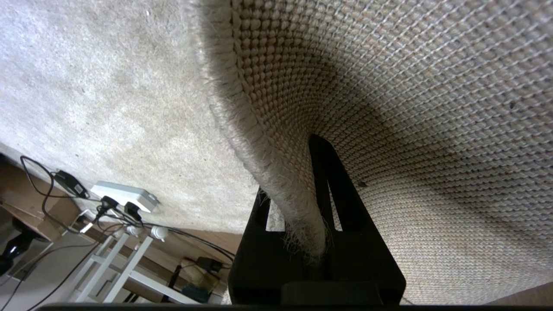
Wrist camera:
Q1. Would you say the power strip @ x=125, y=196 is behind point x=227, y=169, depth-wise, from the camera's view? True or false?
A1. True.

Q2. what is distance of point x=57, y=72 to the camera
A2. I'd say 34.9 centimeters.

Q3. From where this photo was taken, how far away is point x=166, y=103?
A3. The camera is 31.6 centimeters from point x=166, y=103.

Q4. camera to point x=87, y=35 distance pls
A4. I'd say 26.9 centimeters.

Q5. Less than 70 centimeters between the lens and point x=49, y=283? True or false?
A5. False.

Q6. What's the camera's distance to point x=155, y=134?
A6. I'd estimate 38.8 centimeters.

